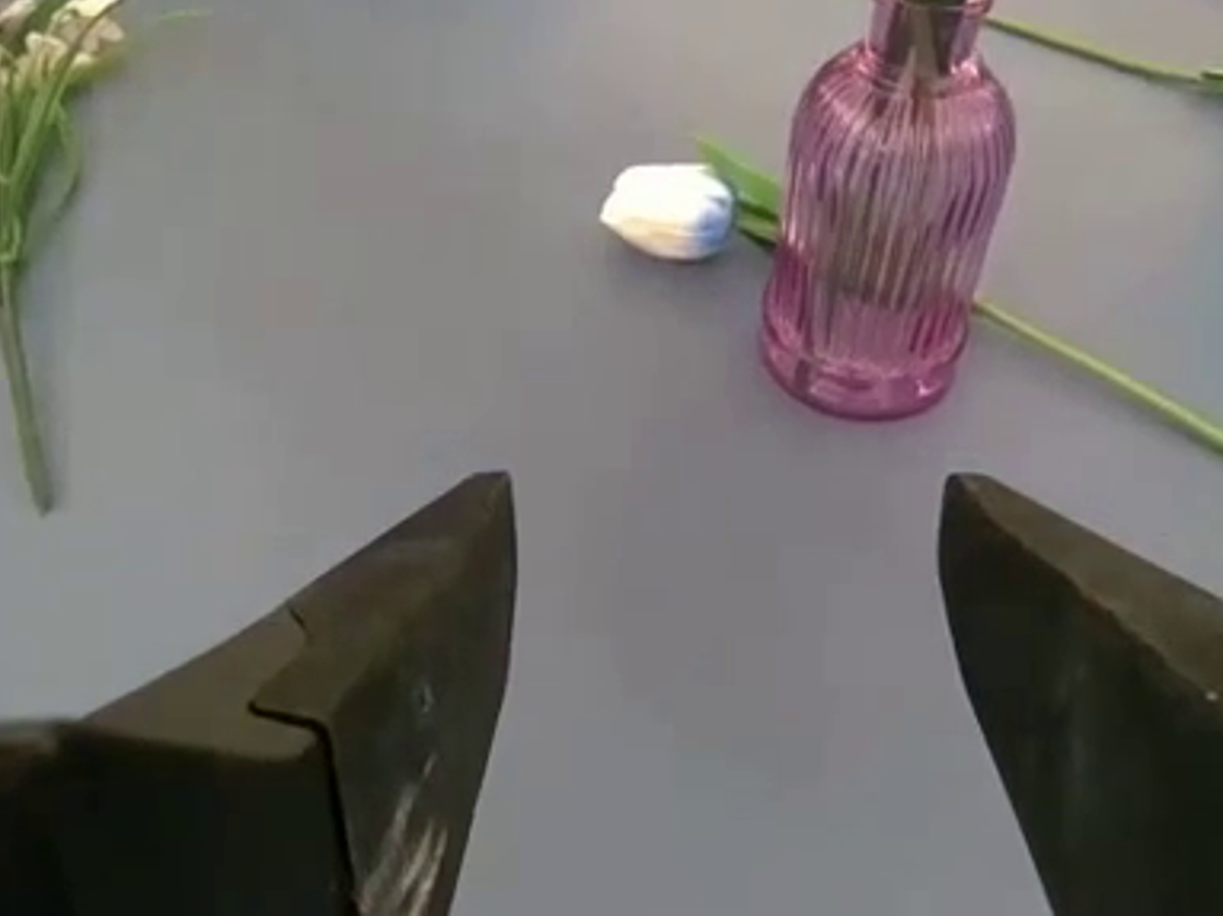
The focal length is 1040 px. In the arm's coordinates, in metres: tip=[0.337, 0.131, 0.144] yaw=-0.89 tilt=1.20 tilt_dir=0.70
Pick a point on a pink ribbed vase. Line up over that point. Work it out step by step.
Pink ribbed vase: at (882, 183)
Going straight down, the gripper lands: below the picture
Error right in the picture ≈ 0.048 m
Error up in the picture ≈ 0.156 m
Picture right, in the arm's axes = (cos(yaw), sin(yaw)) = (cos(-0.89), sin(-0.89)) = (0.629, -0.777)
Picture up, in the arm's axes = (-sin(yaw), cos(yaw)) = (0.777, 0.629)
Move = error right · picture right + error up · picture up = 0.048 · (0.629, -0.777) + 0.156 · (0.777, 0.629) = (0.151, 0.061) m
Goal = tip + move = (0.337, 0.131) + (0.151, 0.061) = (0.488, 0.192) m
Distance to move = √(0.151² + 0.061²) = 0.163 m
Lined up to begin with (within 0.02 m)? 0.163 ≥ 0.02, so no
